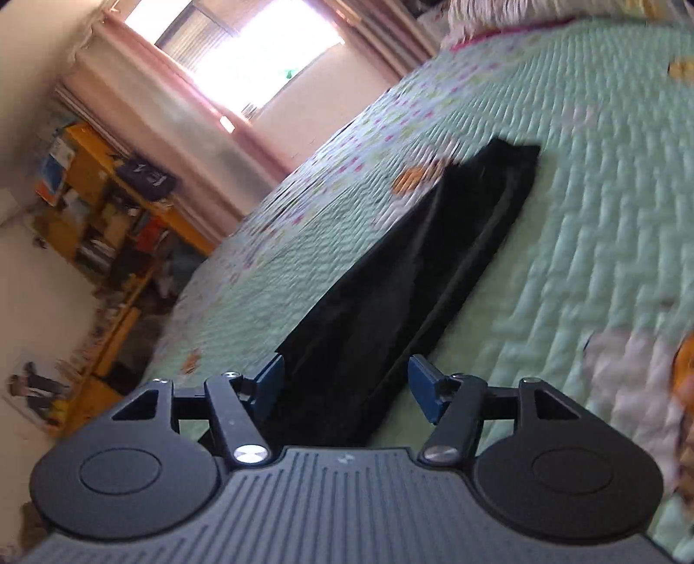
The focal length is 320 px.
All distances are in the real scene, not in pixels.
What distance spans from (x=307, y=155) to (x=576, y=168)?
2.053 m

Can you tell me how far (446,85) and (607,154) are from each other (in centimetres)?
55.2

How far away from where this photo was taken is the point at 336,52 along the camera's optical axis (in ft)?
5.648

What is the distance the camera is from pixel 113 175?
65.32 inches

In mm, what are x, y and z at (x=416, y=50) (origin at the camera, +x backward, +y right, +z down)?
(-1618, 422, -1434)

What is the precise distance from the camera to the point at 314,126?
1.977 m

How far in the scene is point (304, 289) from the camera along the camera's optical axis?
41.2 cm

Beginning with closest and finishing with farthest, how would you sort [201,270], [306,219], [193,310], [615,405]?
[615,405]
[306,219]
[193,310]
[201,270]

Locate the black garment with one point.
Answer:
(412, 269)

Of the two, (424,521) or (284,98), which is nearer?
(424,521)

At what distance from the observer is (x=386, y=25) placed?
5.029ft

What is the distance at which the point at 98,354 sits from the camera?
1.341 meters

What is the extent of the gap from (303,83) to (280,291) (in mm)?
1896

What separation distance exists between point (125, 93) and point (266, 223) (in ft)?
6.171

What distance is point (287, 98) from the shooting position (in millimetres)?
1875

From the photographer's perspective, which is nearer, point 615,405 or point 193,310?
point 615,405

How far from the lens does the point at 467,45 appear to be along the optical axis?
787 millimetres

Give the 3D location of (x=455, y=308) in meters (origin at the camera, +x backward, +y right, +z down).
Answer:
(-0.208, 0.071, 0.018)
